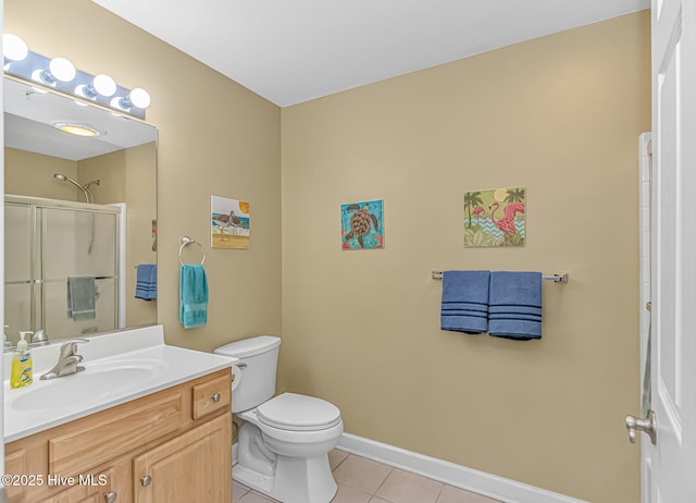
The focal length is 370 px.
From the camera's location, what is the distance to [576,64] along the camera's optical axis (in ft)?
6.11

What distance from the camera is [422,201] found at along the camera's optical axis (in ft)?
7.47

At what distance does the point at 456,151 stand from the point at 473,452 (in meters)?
1.74

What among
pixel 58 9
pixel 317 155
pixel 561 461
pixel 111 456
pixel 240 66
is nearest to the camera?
pixel 111 456

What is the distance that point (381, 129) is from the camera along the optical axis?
94.9 inches

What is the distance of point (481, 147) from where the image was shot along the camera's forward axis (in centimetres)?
210

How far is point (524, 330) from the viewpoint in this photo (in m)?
1.83

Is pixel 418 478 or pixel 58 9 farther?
pixel 418 478

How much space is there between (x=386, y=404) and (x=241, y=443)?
3.07 ft

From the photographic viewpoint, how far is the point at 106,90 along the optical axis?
5.51ft

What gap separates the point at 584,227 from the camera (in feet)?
6.05

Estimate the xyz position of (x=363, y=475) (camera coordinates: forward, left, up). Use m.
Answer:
(2.23, -0.10, -1.36)

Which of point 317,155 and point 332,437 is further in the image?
point 317,155

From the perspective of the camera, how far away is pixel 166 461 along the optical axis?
1.35 meters

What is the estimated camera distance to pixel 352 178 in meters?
2.52

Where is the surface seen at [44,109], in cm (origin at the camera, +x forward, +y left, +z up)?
(155, 128, 60)

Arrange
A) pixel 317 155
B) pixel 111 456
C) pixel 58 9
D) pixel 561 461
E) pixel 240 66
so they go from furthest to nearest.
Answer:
1. pixel 317 155
2. pixel 240 66
3. pixel 561 461
4. pixel 58 9
5. pixel 111 456

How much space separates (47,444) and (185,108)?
172 cm

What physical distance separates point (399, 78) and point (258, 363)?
1.97 m

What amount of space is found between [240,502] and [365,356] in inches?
42.1

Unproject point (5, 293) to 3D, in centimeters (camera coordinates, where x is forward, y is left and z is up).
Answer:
(139, 130, -16)

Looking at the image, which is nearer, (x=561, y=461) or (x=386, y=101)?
(x=561, y=461)

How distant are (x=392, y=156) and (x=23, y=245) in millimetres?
1915
